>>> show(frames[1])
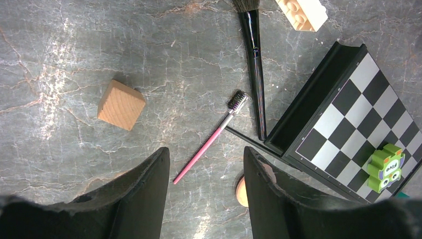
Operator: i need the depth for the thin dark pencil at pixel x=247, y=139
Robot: around 299 millimeters
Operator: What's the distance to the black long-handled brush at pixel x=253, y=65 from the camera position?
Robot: around 252 millimeters
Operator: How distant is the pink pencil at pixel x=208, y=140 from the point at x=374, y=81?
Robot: around 221 millimeters
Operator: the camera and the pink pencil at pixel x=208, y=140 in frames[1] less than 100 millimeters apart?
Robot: no
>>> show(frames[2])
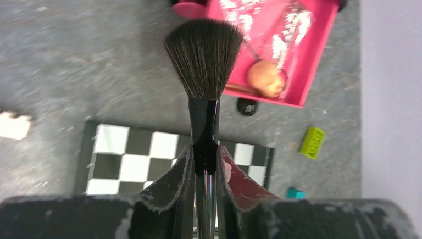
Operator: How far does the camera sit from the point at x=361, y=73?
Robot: around 620 millimeters
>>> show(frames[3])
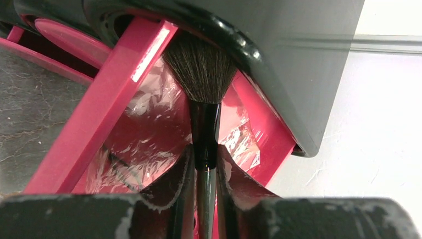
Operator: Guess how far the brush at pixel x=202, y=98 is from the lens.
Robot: around 121 millimeters
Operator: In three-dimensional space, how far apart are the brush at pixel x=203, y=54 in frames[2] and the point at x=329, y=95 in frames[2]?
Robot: around 536 millimeters
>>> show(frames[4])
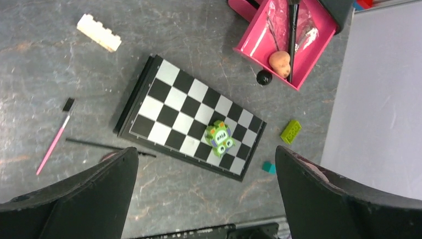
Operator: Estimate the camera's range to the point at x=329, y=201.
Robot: around 82 millimeters
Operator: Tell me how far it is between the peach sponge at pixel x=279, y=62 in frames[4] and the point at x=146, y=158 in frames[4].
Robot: around 317 millimeters
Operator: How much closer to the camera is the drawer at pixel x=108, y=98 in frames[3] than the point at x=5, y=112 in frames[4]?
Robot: 272 millimeters
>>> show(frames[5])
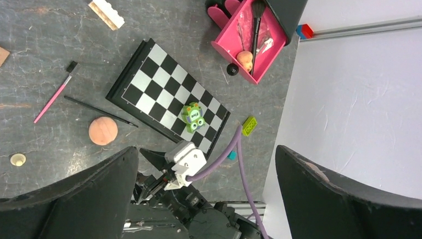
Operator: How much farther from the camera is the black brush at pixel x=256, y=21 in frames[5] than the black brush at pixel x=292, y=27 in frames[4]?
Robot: 136 millimeters
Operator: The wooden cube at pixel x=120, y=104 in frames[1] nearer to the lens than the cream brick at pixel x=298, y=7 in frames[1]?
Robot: yes
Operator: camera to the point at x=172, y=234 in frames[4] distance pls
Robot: around 536 millimeters
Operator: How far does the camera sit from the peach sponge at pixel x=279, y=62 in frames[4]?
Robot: around 443 millimeters
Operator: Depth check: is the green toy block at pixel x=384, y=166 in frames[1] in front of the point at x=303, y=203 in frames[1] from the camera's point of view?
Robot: no
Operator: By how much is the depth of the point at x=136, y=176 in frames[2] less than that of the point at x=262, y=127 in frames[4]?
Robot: 258 millimeters
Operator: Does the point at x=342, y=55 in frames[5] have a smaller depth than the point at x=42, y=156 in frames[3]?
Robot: no
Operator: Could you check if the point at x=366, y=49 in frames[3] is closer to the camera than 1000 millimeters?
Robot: yes
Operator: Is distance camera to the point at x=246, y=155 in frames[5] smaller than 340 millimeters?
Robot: no
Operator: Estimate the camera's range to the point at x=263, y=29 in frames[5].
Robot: around 613 millimeters
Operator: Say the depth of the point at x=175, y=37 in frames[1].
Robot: around 222 millimeters
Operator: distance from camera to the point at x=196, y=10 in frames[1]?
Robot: around 220 millimeters
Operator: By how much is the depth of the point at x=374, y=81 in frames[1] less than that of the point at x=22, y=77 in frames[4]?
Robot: 50 millimeters
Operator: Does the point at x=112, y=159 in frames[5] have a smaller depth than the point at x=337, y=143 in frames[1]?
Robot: yes
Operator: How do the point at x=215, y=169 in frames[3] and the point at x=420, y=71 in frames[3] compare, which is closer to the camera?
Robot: the point at x=215, y=169 in frames[3]
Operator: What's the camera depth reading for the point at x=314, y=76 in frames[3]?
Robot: around 124 millimeters
